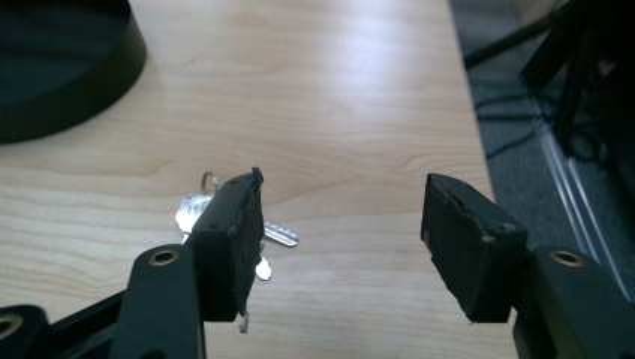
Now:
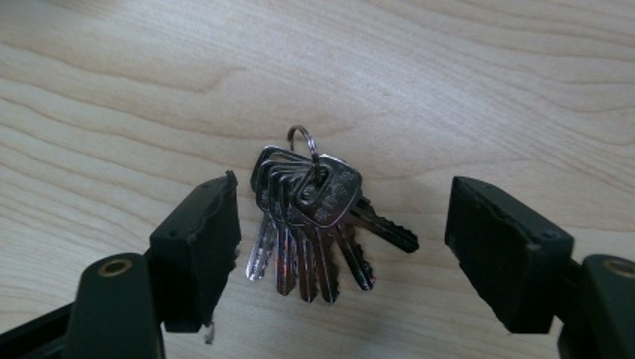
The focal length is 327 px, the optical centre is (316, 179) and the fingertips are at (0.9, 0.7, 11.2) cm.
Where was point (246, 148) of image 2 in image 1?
[175, 200]
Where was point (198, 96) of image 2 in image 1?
[145, 177]
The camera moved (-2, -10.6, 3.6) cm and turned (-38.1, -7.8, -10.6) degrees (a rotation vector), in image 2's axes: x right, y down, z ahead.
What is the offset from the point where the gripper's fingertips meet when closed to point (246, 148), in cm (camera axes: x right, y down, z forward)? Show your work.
Match in image 1: (175, 200)
Lens distortion: small
Corrected for the turn = (175, 200) rotated by (38.1, 7.8, 10.6) degrees = (222, -69)
Disparity in y = -69 - 148 = -217 px
Pixels from centre = -69 - 179 = -248 px
Depth = (focal length * move down - pixels from centre * move ahead) / disparity = (327 * (-10.6) - (-248) * 3.6) / (-217) = (-3466.2 - (-892.8)) / (-217) = -2573.4 / (-217) = 11.9 cm
Right of the camera = (x - centre x) * depth / focal length = (246 - 316) * 11.9 / 327 = -2.5 cm
Down from the camera = (y - centre y) * depth / focal length = (148 - 179) * 11.9 / 327 = -1.1 cm
Offset = (right, down, depth) - fingertips = (-2.5, -1.1, 11.9) - (0.9, 0.7, 11.2) = (-3.4, -1.8, 0.7) cm
Between the fingers? maybe
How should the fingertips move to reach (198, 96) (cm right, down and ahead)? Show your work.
Match in image 1: (145, 177)
Lens distortion: small
Corrected for the turn = (145, 177) rotated by (38.1, 7.8, 10.6) degrees = (185, -110)
Disparity in y = -110 - 96 = -206 px
Pixels from centre = -110 - 179 = -289 px
Depth = (focal length * move down - pixels from centre * move ahead) / disparity = (327 * (-10.6) - (-289) * 3.6) / (-206) = (-3466.2 - (-1040.4)) / (-206) = -2425.8 / (-206) = 11.8 cm
Right of the camera = (x - centre x) * depth / focal length = (198 - 316) * 11.8 / 327 = -4.3 cm
Down from the camera = (y - centre y) * depth / focal length = (96 - 179) * 11.8 / 327 = -3.0 cm
Offset = (right, down, depth) - fingertips = (-4.3, -3.0, 11.8) - (0.9, 0.7, 11.2) = (-5.2, -3.7, 0.6) cm
Between the fingers? no
